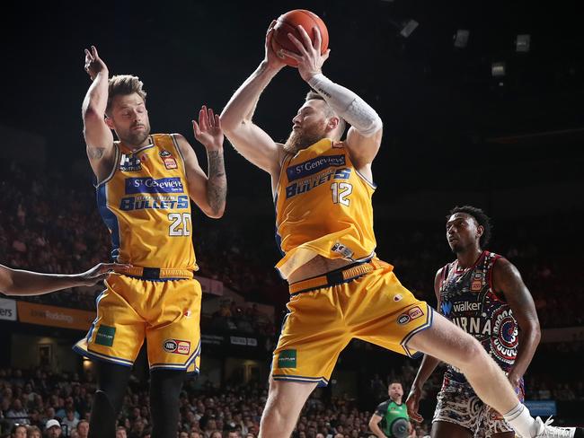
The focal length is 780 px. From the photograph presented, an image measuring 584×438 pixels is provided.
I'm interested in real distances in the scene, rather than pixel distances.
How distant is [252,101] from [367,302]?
146cm

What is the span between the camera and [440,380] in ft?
75.6

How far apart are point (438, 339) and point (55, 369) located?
60.9 feet

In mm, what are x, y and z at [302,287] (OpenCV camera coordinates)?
(57, 379, 4293)

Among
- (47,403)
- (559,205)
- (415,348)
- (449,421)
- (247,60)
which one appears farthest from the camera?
(559,205)

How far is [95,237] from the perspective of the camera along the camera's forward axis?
19.4 m

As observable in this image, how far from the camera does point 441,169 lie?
87.0 ft

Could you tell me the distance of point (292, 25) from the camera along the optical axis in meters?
4.58

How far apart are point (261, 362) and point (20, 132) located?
10235 millimetres

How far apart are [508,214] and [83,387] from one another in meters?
18.0

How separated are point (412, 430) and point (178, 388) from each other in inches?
457

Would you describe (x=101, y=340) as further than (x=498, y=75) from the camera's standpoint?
No

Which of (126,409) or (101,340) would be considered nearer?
(101,340)

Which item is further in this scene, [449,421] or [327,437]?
[327,437]

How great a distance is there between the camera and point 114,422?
166 inches

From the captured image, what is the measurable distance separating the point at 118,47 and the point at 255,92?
42.3ft

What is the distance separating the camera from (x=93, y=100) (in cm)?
466

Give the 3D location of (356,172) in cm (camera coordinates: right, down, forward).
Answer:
(37, -27, 450)

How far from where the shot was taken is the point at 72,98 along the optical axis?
19.0m

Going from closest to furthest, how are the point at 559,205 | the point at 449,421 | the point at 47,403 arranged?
the point at 449,421 < the point at 47,403 < the point at 559,205

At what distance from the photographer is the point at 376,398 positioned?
22.1 m

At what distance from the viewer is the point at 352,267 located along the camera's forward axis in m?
4.25

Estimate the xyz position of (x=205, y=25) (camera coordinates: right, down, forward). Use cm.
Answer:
(-188, -420, 1691)
